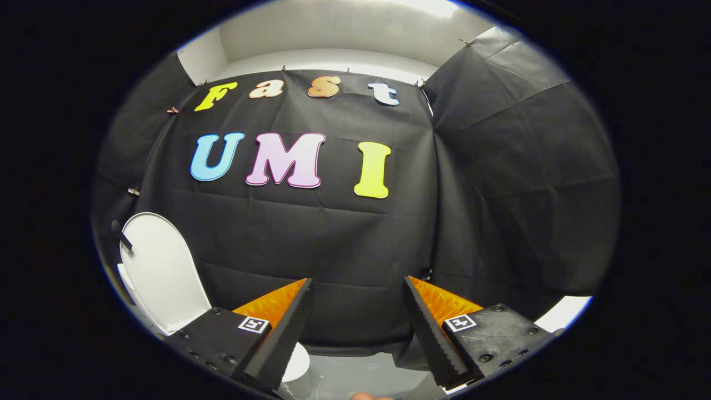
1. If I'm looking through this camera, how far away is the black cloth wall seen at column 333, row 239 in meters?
The picture puts the black cloth wall seen at column 333, row 239 at a depth of 0.768 meters.
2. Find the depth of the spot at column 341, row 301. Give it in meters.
Looking through the camera, the spot at column 341, row 301 is about 0.712 meters away.
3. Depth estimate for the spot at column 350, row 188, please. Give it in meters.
The distance between the lens and the spot at column 350, row 188 is 0.834 meters.
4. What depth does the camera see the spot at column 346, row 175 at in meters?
From the viewpoint of this photo, the spot at column 346, row 175 is 0.844 meters away.
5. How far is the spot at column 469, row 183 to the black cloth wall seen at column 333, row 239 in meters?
Measured point to point, the spot at column 469, row 183 and the black cloth wall seen at column 333, row 239 are 0.693 meters apart.
